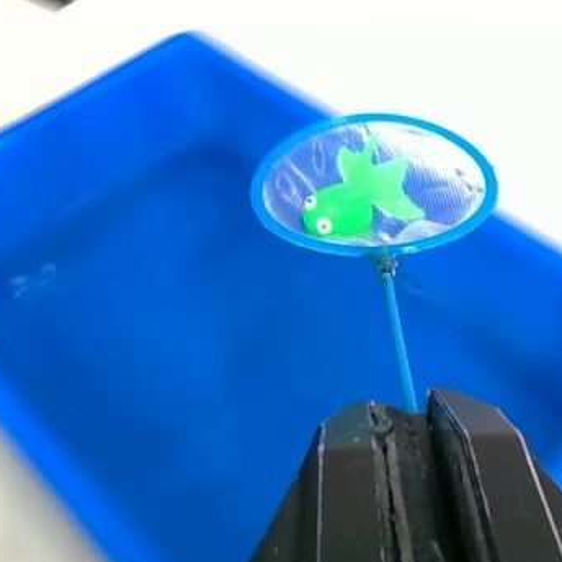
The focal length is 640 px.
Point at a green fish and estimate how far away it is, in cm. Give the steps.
Pixel: (338, 213)
Endpoints: (304, 205), (405, 174)
Span in the image = √((405 − 304)² + (205 − 174)²) = 106 px
Actual span ≈ 3.2 cm
Distance from the camera = focal length × actual span ÷ span in the image = 640 × 3.2 ÷ 106 = 19.3 cm
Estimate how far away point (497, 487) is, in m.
0.06
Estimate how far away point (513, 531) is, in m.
0.06
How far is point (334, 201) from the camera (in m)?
0.19
